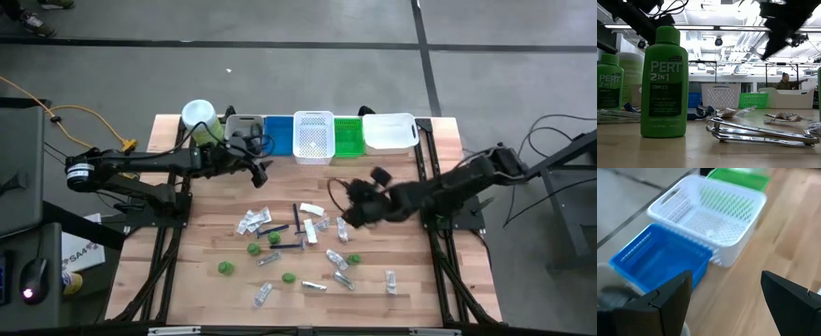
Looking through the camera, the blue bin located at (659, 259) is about 32.6 cm away.
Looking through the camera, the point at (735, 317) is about 24.5 cm away.
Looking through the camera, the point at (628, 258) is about 29.2 cm away.
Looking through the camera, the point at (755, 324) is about 23.6 cm away.
